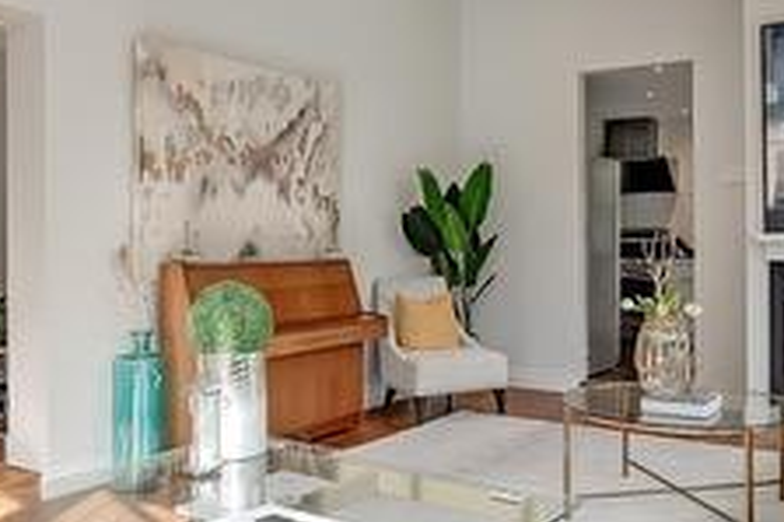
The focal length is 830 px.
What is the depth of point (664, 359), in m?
3.371
